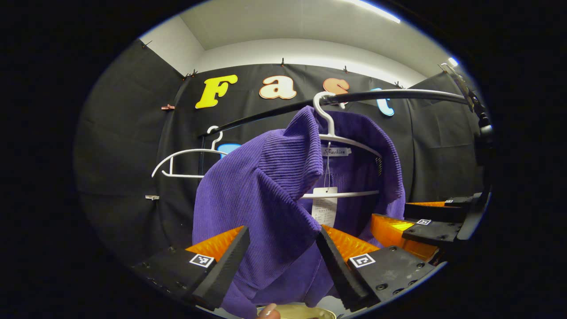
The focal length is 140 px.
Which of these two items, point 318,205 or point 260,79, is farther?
point 260,79

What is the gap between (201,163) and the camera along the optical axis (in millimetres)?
485

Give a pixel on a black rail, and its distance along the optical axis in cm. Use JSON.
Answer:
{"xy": [390, 94], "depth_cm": 14.2}

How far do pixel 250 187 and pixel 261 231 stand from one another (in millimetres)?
65

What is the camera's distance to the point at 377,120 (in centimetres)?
65.5

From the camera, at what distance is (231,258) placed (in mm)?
77

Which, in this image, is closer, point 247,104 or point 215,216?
point 215,216

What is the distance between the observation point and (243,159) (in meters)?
0.168

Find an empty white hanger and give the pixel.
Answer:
[186,157]

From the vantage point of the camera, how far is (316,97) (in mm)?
202

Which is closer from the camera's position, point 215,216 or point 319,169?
point 319,169

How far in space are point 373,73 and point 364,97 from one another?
1063 millimetres

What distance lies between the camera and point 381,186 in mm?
178

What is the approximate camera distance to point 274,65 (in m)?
0.744

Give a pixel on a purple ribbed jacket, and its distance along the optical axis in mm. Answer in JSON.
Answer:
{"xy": [261, 190], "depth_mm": 157}

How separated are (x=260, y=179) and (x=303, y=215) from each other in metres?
0.066

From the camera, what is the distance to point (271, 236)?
0.495ft

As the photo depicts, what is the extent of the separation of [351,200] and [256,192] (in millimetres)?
152

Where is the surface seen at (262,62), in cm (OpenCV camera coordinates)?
(-14.7, -82.9, 79.8)

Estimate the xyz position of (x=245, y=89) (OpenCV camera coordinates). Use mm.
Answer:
(-225, -494, 734)
